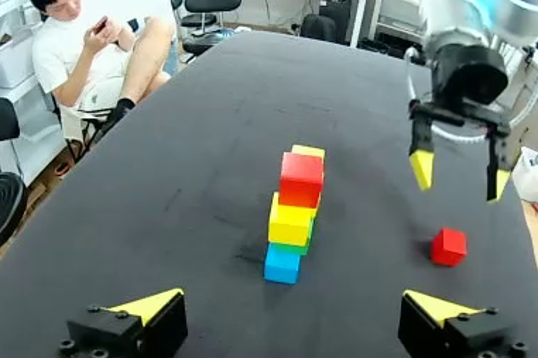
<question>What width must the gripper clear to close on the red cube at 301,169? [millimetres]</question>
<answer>30 millimetres</answer>
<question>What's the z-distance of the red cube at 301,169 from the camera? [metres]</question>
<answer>0.217 metres</answer>
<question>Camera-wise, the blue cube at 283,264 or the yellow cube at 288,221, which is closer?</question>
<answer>the yellow cube</answer>
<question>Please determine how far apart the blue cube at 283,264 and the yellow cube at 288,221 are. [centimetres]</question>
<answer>5.9 centimetres</answer>
